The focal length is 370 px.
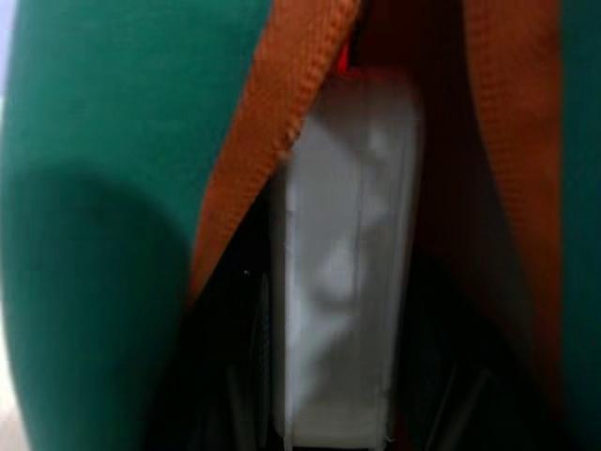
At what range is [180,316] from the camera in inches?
2.47

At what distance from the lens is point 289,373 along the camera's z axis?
74 millimetres

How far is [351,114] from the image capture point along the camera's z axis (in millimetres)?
61

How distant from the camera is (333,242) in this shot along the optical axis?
0.218 feet

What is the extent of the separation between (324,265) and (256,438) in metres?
0.033

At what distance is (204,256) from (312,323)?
0.079ft

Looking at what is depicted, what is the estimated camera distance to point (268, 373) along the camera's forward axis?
7.4cm

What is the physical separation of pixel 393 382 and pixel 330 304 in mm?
22

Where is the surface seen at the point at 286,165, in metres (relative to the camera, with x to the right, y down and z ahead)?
(-0.002, -0.011, 0.064)

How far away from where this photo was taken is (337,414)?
0.252 ft

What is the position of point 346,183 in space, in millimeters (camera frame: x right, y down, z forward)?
(8, -7, 64)

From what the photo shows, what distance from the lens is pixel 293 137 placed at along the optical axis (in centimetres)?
5.9

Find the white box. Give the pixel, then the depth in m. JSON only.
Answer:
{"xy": [343, 264], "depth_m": 0.067}

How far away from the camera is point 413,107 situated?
6.2cm
